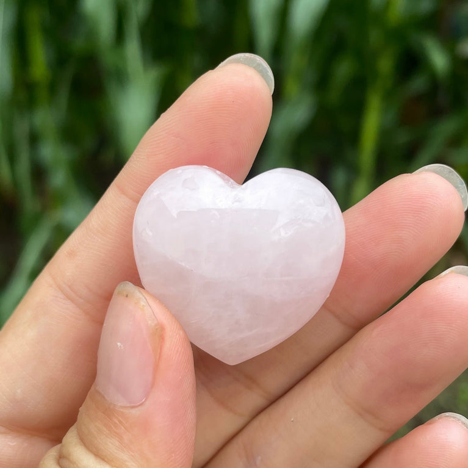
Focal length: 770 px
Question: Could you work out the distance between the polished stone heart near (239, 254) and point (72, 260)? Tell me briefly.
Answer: Best guess: 3.2 centimeters.

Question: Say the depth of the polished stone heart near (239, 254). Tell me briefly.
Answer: Roughly 11.2 centimeters.

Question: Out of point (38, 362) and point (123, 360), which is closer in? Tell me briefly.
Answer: Point (123, 360) is closest.

